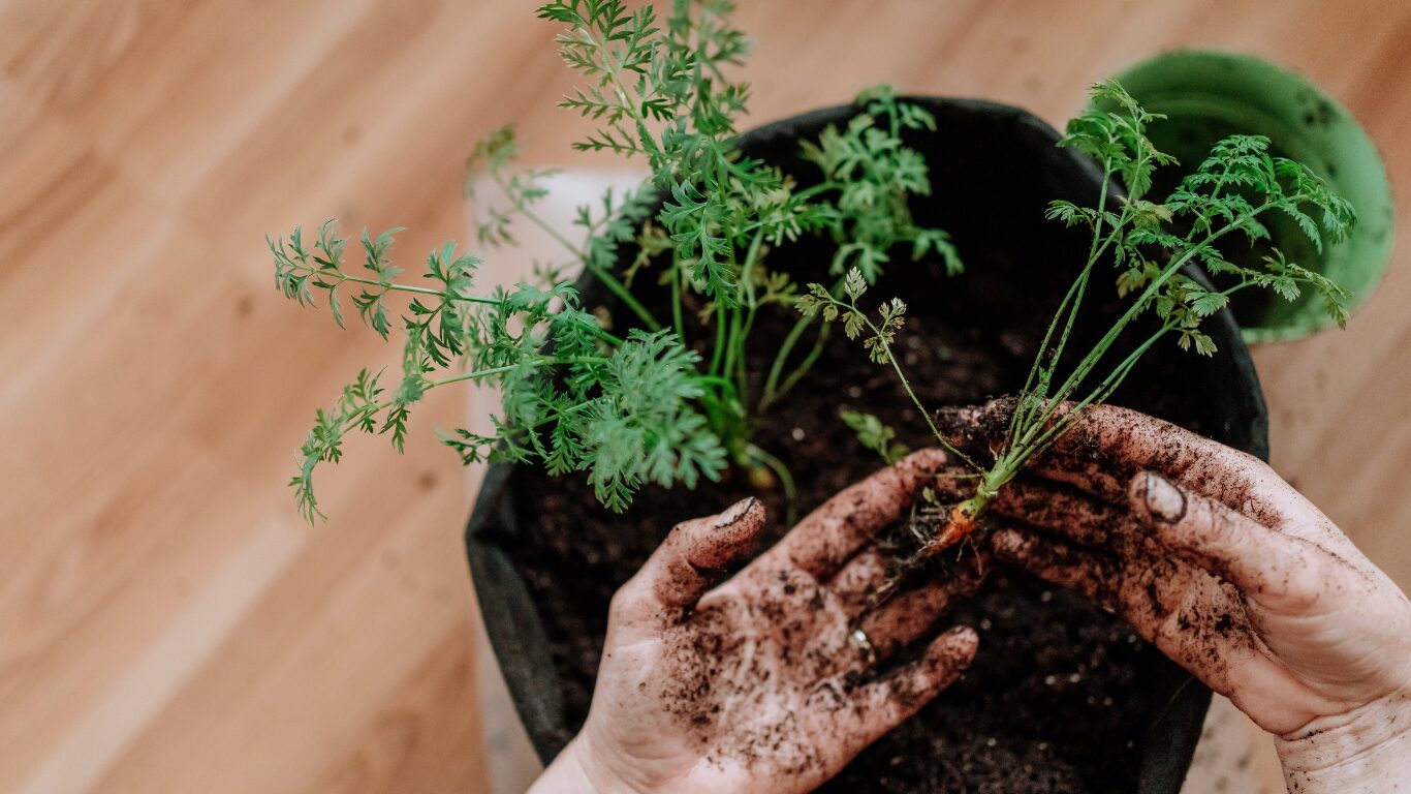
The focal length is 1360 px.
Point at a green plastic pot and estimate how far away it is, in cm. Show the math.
Pixel: (1294, 134)
Endpoints: (1187, 50), (1371, 293)
Apparent size = sqrt((1371 - 1187)^2 + (293 - 50)^2) = 305 px
Actual size: about 13.1 cm
Depth = focal length * actual size / apparent size = 1360 * 13.1 / 305 = 58.4 cm
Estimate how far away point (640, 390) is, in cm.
41.8
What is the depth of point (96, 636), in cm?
69.1
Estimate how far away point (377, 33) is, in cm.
72.7
